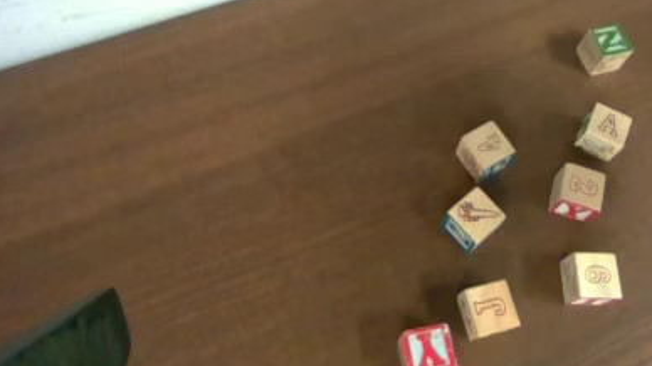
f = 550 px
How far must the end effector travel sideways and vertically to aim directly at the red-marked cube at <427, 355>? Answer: 0.02 m to the right and 0.21 m down
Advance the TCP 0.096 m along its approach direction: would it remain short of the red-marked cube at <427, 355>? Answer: yes
